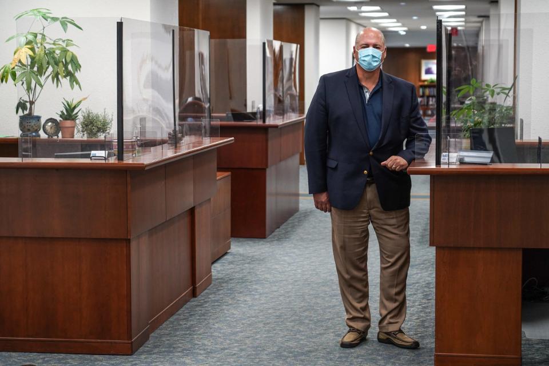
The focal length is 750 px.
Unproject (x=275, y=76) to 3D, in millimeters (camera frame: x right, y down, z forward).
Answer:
(9, -1060, 7422)

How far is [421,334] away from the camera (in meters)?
3.98

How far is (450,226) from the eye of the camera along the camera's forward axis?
3320 millimetres

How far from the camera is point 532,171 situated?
3.19m

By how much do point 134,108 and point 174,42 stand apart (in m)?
0.83

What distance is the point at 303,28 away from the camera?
13.6 meters

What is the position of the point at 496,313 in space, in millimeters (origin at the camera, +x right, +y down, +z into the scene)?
(994, 586, 3350)

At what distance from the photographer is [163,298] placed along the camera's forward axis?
4219mm

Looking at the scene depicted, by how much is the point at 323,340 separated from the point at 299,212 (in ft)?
15.0

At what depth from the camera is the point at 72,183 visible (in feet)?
11.6

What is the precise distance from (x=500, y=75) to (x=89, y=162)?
6.87 ft

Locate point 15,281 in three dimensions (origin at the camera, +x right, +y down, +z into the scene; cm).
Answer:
(-127, 48, 367)

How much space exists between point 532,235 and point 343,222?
2.94 feet

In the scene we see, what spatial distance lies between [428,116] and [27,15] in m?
10.4

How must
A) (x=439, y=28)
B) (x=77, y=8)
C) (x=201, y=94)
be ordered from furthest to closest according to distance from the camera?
(x=77, y=8)
(x=201, y=94)
(x=439, y=28)

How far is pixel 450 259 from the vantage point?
3.35 m

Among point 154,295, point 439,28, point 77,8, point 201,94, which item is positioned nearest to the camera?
point 439,28

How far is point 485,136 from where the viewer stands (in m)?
3.47

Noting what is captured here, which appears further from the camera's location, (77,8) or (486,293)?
(77,8)

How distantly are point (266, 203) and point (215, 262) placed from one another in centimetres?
113

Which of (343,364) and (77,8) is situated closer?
(343,364)

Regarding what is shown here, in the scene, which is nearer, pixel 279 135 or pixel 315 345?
pixel 315 345

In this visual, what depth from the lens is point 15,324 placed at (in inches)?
146
